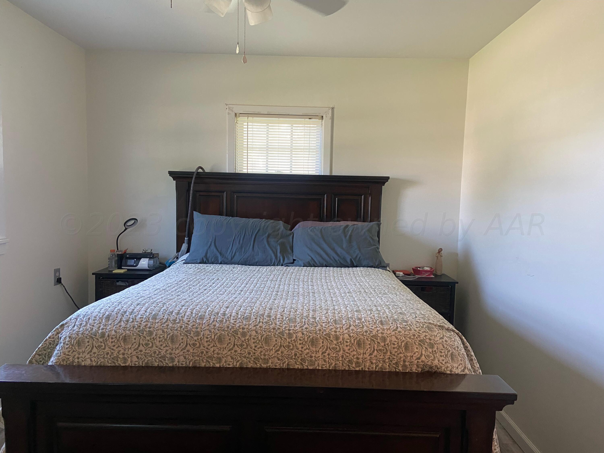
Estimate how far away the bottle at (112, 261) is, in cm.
342.5
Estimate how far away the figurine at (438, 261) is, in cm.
354.2
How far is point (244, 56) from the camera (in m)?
1.65
